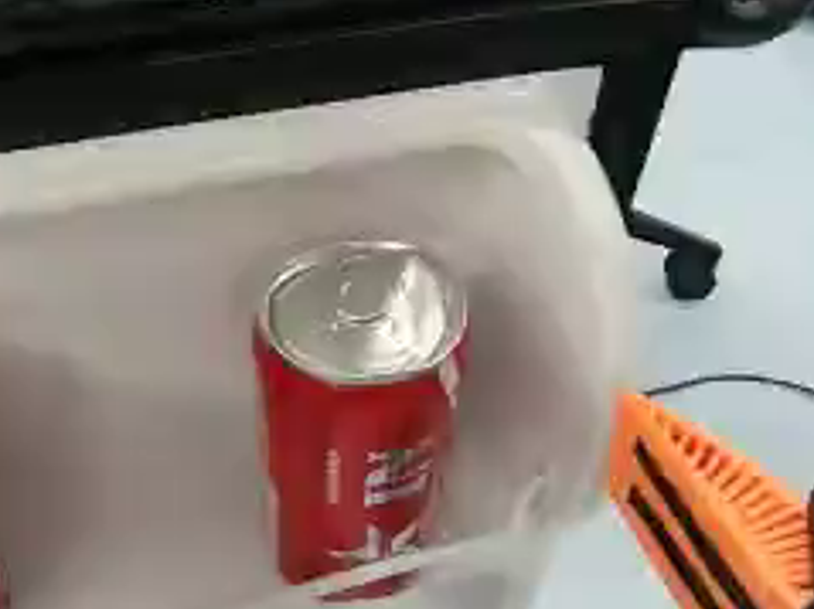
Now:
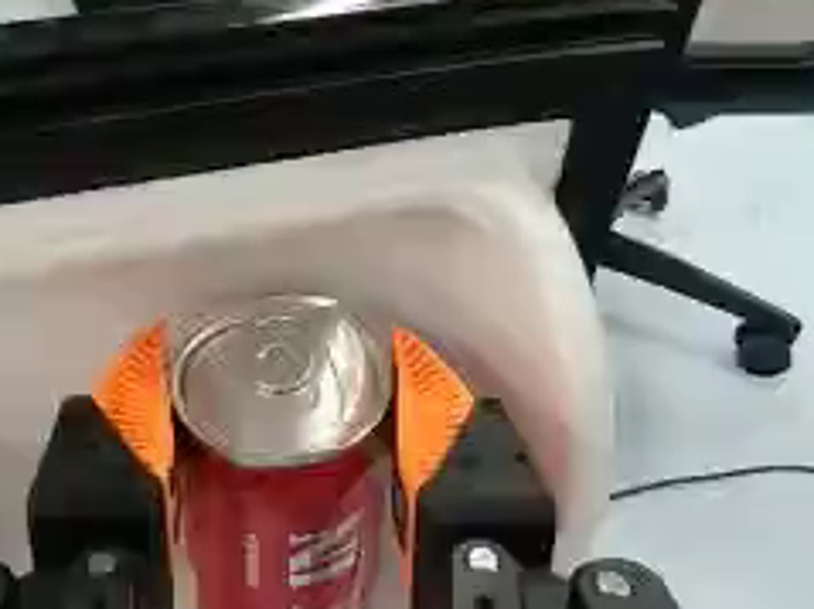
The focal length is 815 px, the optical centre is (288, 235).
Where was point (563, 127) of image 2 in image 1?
moved
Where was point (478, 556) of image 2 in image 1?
moved
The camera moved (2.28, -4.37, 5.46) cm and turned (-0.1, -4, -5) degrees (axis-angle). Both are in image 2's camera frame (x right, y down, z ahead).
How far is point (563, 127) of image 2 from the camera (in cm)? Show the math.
Same point in image 1: it moved, so can't triangulate
Estimated depth ≈ 21.6 cm
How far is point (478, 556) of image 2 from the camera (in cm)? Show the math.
Same point in image 1: it moved, so can't triangulate
Estimated depth ≈ 12.8 cm
